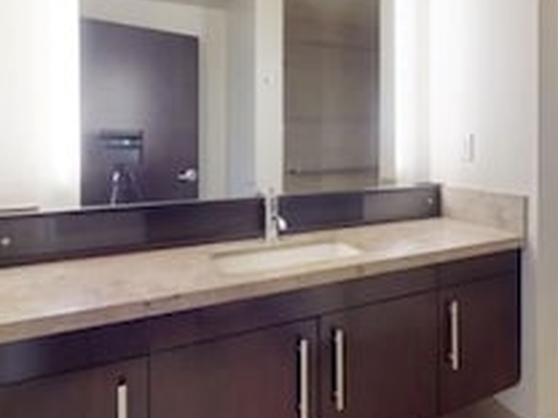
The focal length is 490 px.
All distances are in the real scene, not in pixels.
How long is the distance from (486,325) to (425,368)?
0.29m

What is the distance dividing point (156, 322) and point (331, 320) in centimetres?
46

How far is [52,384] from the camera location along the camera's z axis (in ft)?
4.13

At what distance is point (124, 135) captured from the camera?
1.81m

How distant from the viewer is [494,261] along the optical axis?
1.67m

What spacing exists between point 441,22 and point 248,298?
145cm

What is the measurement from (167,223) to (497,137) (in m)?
1.23

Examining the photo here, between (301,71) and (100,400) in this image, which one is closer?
(100,400)

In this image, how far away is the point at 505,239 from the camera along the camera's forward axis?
1.65 m

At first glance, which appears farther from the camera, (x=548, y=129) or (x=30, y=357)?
(x=548, y=129)

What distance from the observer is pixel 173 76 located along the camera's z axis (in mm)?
1835

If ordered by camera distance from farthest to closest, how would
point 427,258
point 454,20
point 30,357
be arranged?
point 454,20, point 427,258, point 30,357

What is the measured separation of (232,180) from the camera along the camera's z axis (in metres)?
1.91

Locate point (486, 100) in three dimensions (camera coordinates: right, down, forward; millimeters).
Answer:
(860, -437, 1762)

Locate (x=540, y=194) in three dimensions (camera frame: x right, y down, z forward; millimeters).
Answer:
(978, -54, 1596)

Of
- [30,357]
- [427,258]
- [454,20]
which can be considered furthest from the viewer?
[454,20]

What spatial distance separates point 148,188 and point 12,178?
36 cm

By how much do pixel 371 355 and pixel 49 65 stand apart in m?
1.32

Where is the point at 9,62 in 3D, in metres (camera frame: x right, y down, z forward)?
(-0.72, -0.46, 1.67)

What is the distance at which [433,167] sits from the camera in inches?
83.5

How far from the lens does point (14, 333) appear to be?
3.92ft

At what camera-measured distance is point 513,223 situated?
1694 millimetres

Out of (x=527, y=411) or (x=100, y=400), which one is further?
(x=527, y=411)
